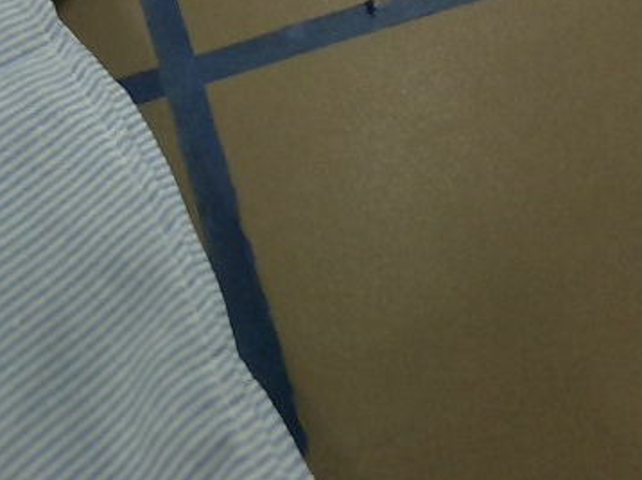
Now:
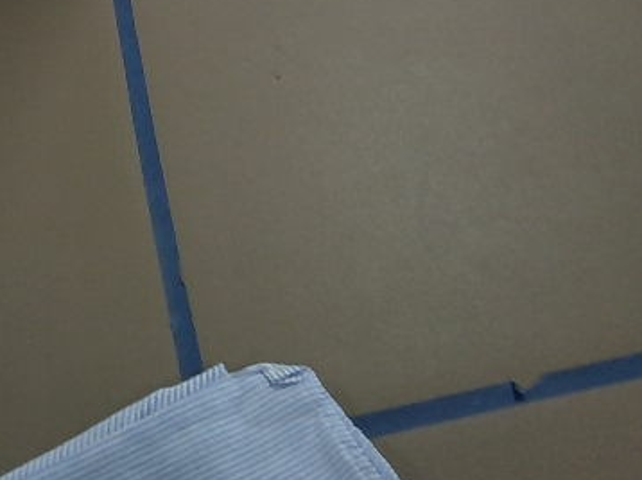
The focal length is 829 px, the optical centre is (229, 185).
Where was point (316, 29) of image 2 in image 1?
out of view
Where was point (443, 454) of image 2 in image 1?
[546, 23]
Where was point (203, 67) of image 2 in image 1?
out of view
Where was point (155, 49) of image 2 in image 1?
out of view
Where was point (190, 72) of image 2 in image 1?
out of view
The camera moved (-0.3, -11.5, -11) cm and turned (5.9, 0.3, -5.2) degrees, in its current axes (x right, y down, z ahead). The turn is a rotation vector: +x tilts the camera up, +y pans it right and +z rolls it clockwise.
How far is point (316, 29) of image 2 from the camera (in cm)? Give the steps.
In image 1: out of view, so can't triangulate
Estimated depth ≈ 44.8 cm
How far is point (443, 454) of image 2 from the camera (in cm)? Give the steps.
In image 1: (546, 23)
Lens distortion: small
Without the rotation = (546, 23) rotated by (-5.9, -0.3, 5.2) degrees = (546, 139)
Shift in y = 139 − 454 = -315 px
Pixels from centre = 139 − 185 = -46 px
Depth = (focal length × move down − pixels from centre × move ahead) ÷ shift = (829 × (-11.5) − (-46) × (-11)) ÷ (-315) = (-9533.5 − 506) ÷ (-315) = -10039.5 ÷ (-315) = 31.9 cm
